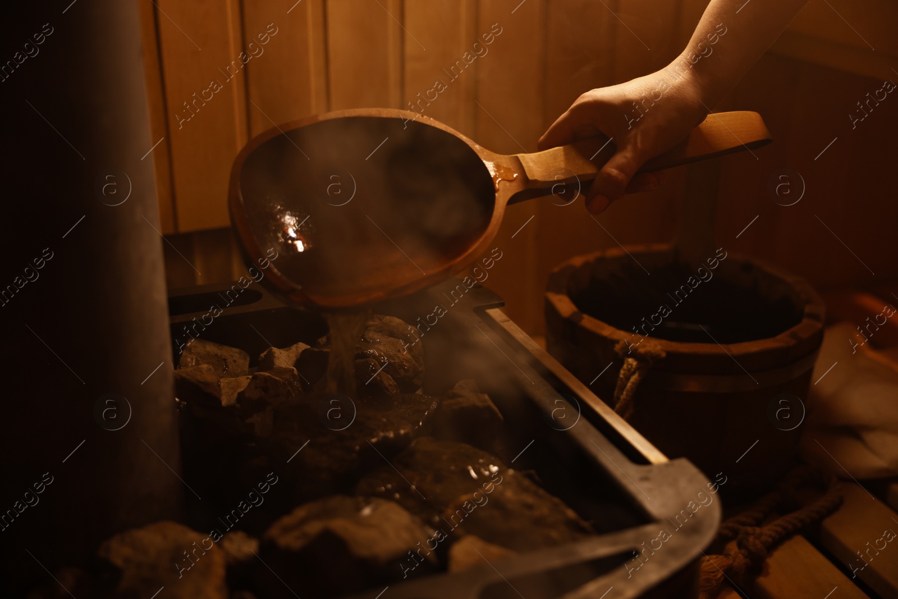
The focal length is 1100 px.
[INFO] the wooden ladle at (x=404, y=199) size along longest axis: 14.7 in
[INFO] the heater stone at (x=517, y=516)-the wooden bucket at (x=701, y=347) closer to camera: The heater stone
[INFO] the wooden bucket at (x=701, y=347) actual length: 9.8 in
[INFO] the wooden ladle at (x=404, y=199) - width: 4.9 in
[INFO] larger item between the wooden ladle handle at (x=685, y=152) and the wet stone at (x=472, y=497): The wooden ladle handle
